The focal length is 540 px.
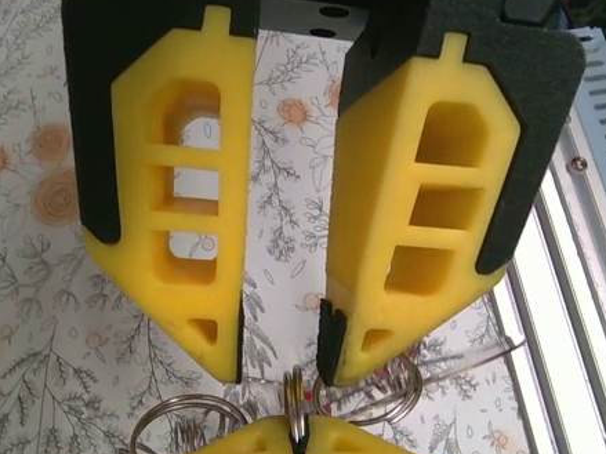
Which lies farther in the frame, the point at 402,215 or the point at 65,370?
the point at 65,370

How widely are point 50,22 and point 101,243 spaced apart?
0.369m

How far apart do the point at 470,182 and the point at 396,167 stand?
1.3 centimetres

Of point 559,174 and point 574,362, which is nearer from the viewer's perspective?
point 574,362

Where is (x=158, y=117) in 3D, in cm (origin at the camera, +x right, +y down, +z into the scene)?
(-2.3, -1.7, 8.5)

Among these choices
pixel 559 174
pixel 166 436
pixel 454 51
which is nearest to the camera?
pixel 454 51

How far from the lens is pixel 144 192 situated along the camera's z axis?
0.272ft

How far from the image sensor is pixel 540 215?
34.3 cm

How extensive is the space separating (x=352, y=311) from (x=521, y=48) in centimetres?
4.8

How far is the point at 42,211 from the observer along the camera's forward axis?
34.2 cm

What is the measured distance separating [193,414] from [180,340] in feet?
0.759

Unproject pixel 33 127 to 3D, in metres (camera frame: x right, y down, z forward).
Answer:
(-0.183, -0.067, 0.361)

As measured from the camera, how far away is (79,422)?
0.302 m

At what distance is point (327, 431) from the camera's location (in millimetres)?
83

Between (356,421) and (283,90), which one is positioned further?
(283,90)

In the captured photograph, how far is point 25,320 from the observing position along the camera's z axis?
0.320 m

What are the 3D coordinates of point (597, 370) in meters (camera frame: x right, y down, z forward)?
(0.172, 0.084, 0.314)

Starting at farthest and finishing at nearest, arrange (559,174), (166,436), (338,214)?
(559,174) → (166,436) → (338,214)

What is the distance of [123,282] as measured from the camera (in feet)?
0.289

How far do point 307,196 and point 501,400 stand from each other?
6.62 inches

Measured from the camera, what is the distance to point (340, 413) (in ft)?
0.998

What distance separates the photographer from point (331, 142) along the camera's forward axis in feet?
1.174

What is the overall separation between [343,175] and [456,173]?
0.102 ft
